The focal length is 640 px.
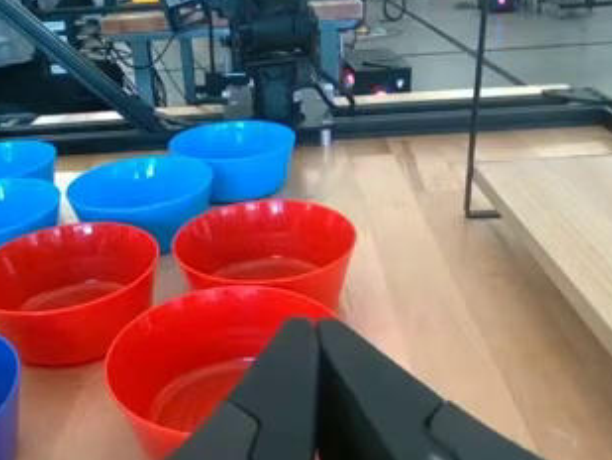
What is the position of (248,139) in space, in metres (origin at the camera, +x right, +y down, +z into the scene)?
(-0.056, -0.085, 0.605)

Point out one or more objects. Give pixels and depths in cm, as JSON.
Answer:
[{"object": "red bowl", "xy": [201, 359], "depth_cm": 34.6}]

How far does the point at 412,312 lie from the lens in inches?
15.58

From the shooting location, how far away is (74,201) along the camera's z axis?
0.468 meters

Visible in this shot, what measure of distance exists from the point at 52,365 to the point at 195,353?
8.9 cm

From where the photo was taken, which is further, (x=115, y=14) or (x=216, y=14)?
(x=115, y=14)

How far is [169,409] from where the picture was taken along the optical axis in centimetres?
32.2

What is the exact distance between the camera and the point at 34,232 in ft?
1.375

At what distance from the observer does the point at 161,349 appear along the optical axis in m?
0.327

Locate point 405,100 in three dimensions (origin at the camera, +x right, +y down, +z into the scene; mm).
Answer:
(111, -148, 745)

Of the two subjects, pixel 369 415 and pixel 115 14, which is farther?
pixel 115 14

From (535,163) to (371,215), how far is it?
128 millimetres

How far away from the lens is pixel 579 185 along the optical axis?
44.7 cm

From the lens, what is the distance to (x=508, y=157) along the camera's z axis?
608mm

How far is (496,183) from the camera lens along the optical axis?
1.512 ft

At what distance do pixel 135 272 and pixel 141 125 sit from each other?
304 mm

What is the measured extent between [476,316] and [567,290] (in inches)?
2.44

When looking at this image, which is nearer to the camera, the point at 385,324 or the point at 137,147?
the point at 385,324
